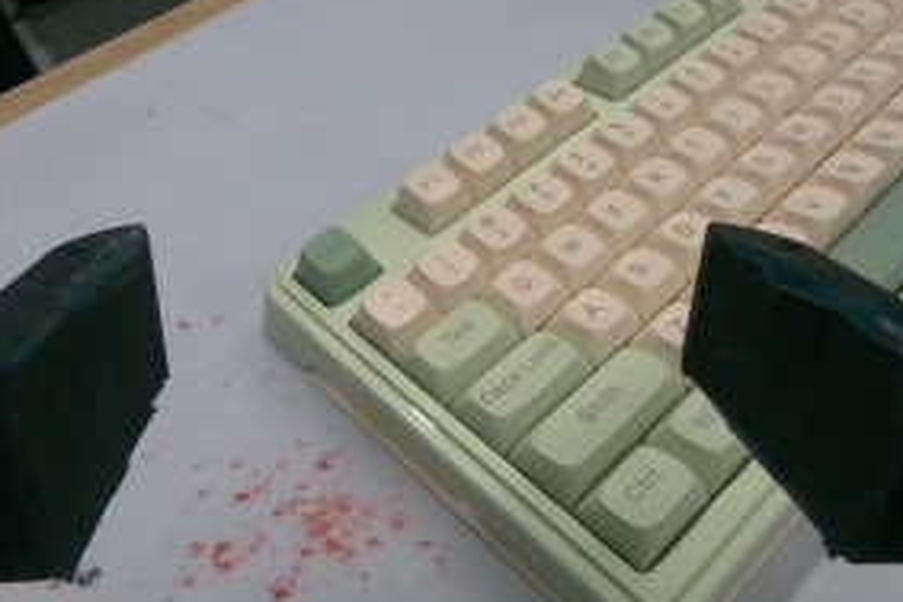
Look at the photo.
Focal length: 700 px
Prompt: I'm about to grab the Ctrl key at [645, 501]. How wide is it? Tell me briefly.
Response: roughly 2.3 cm

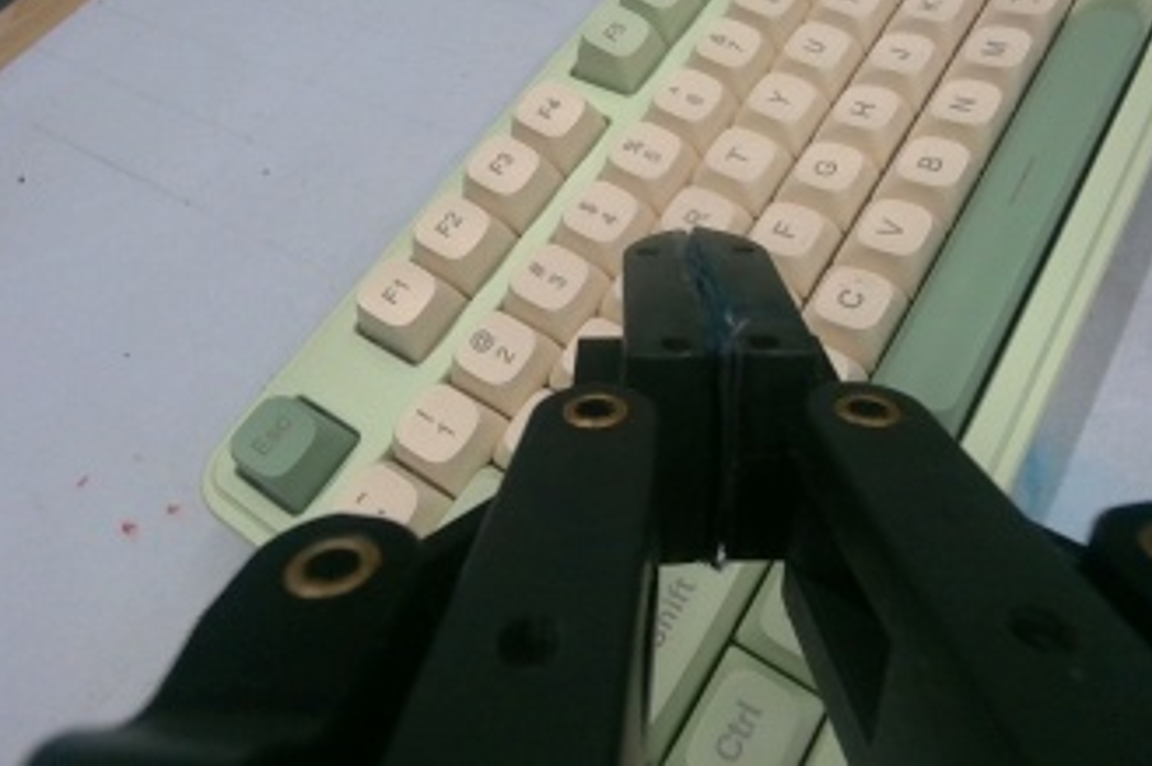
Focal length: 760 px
Prompt: I'm about to grab the green Esc key at [292, 449]. How wide is it? Tell me briefly.
Response: roughly 1.9 cm

